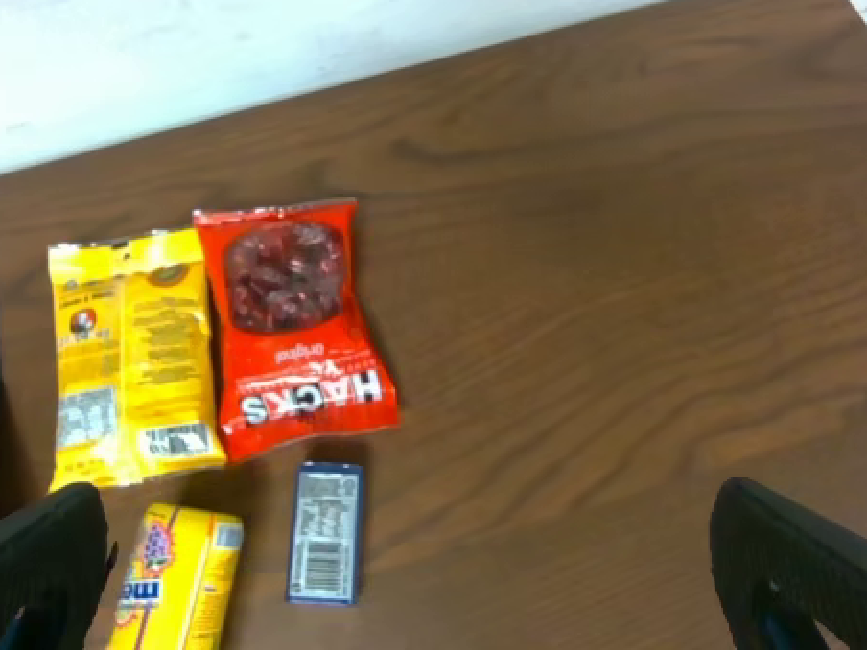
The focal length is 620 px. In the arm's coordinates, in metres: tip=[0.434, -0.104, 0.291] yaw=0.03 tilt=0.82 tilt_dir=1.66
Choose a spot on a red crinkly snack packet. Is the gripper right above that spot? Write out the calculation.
Red crinkly snack packet: at (309, 388)
Where the gripper would land: (431, 552)
Error right in the image ≈ -0.074 m
Error up in the image ≈ 0.095 m
Image right, in the arm's axes = (cos(yaw), sin(yaw)) = (cos(0.03), sin(0.03)) = (1.000, 0.030)
Image up, in the arm's axes = (-sin(yaw), cos(yaw)) = (-0.030, 1.000)
Move = error right · image right + error up · image up = -0.074 · (1.000, 0.030) + 0.095 · (-0.030, 1.000) = (-0.077, 0.093) m
New position = tip + move = (0.434, -0.104) + (-0.077, 0.093) = (0.357, -0.011) m
Distance to move = √((-0.077)² + 0.093²) = 0.121 m
Lined up (within 0.02 m)? 0.121 ≥ 0.02, so no
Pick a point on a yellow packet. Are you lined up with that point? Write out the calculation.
Yellow packet: at (133, 332)
Where the gripper would land: (431, 552)
Error right in the image ≈ -0.189 m
Error up in the image ≈ 0.130 m
Image right, in the arm's axes = (cos(yaw), sin(yaw)) = (cos(0.03), sin(0.03)) = (1.000, 0.030)
Image up, in the arm's axes = (-sin(yaw), cos(yaw)) = (-0.030, 1.000)
Move = error right · image right + error up · image up = -0.189 · (1.000, 0.030) + 0.130 · (-0.030, 1.000) = (-0.193, 0.124) m
New position = tip + move = (0.434, -0.104) + (-0.193, 0.124) = (0.241, 0.020) m
Distance to move = √((-0.193)² + 0.124²) = 0.229 m
Lined up (within 0.02 m)? 0.229 ≥ 0.02, so no
